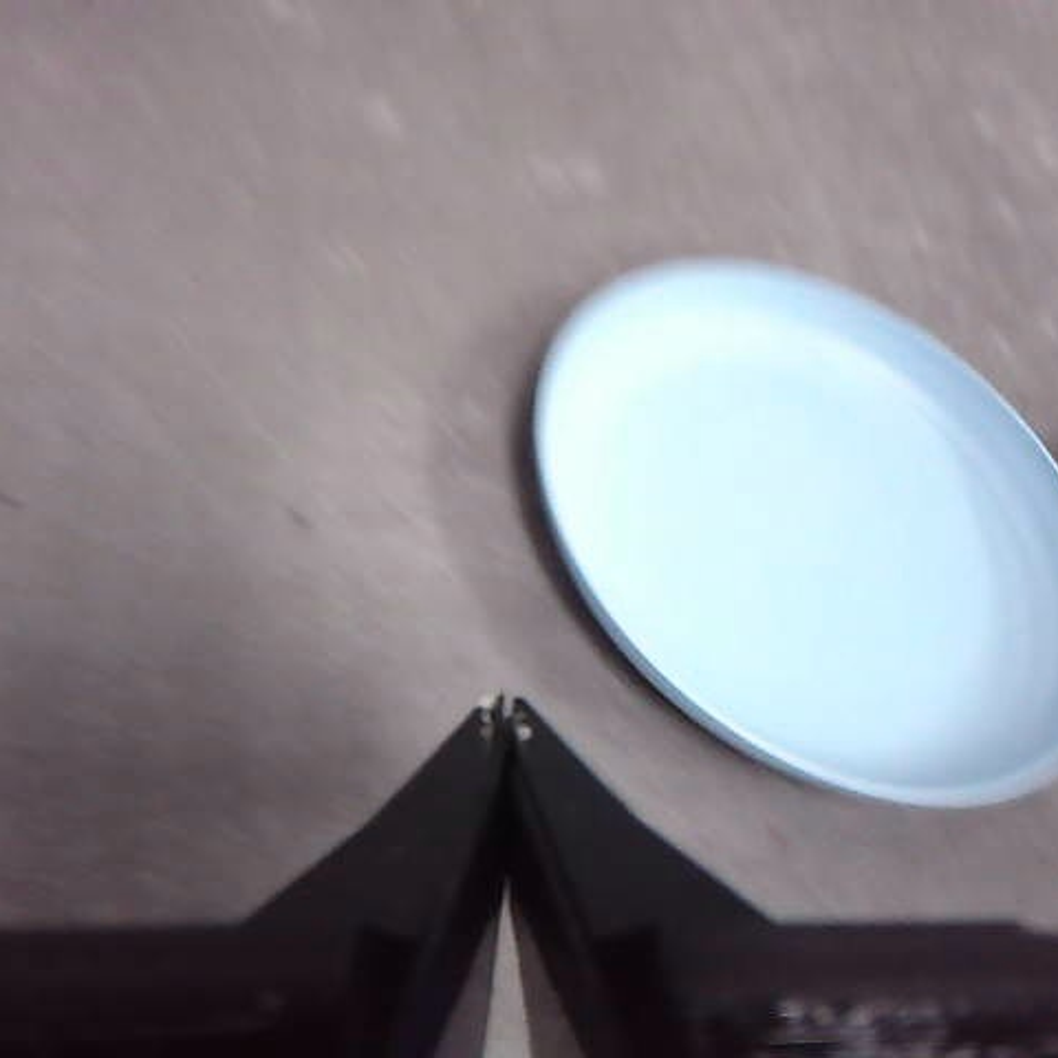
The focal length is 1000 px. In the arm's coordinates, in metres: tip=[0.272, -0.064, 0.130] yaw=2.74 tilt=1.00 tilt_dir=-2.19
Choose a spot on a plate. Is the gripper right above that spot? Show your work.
Plate: pixel (812, 523)
Where the gripper would land: (337, 976)
Gap right in the picture ≈ 0.144 m
Gap up in the picture ≈ 0.146 m
Picture right, in the arm's axes = (cos(yaw), sin(yaw)) = (cos(2.74), sin(2.74)) = (-0.920, 0.391)
Picture up, in the arm's axes = (-sin(yaw), cos(yaw)) = (-0.391, -0.920)
Move = gap right × picture right + gap up × picture up = 0.144 × (-0.920, 0.391) + 0.146 × (-0.391, -0.920) = (-0.190, -0.078) m
New position = tip + move = (0.272, -0.064) + (-0.190, -0.078) = (0.082, -0.142) m
Distance to move = √((-0.190)² + (-0.078)²) = 0.205 m
Lined up (within 0.02 m)? 0.205 ≥ 0.02, so no
